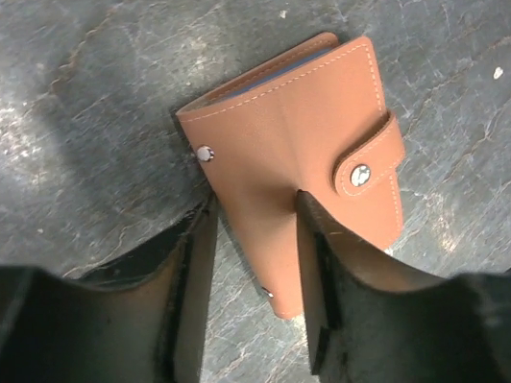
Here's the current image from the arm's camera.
How far forward is the wallet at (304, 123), measured from the fingertips along where the gripper points? No need to be exact. Reply in plain English. Answer: 19 mm or so.
Can you confirm the jaws are lined up with the wallet to within 10 mm? (Y/N) Answer: N
